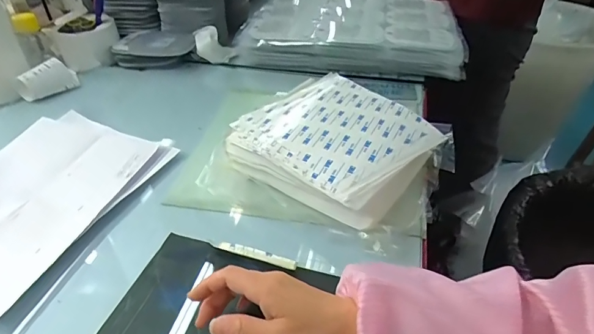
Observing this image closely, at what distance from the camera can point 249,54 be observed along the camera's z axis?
80.9 cm

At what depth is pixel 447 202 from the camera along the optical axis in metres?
1.244

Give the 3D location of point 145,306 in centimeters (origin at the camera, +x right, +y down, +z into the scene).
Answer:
(-14.9, 13.7, 39.9)

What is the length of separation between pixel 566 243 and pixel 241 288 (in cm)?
77.2

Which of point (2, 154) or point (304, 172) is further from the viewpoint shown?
point (2, 154)

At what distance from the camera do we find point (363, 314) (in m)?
0.309

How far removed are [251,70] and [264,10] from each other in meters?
0.191

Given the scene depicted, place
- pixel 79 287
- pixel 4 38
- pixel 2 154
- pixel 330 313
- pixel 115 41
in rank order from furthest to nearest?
pixel 115 41
pixel 4 38
pixel 2 154
pixel 79 287
pixel 330 313

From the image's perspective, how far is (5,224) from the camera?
1.567 feet

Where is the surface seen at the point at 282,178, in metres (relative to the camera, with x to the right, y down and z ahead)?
(-0.018, 0.014, 0.491)

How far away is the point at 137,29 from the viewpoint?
88.5 cm

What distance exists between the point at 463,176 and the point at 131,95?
0.972 metres

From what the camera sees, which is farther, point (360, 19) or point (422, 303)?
point (360, 19)

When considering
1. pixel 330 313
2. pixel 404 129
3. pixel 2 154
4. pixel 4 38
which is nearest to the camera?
pixel 330 313

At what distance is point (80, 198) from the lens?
51.2cm

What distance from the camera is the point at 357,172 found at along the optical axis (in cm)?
45.3

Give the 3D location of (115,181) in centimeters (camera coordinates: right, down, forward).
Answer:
(-24.0, 1.9, 53.5)

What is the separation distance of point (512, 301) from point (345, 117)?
28.8 centimetres

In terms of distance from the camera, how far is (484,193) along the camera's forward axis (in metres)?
1.139

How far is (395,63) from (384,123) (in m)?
0.268

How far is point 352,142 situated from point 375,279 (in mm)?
208

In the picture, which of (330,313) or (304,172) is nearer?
(330,313)

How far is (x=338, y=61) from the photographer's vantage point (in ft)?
2.579
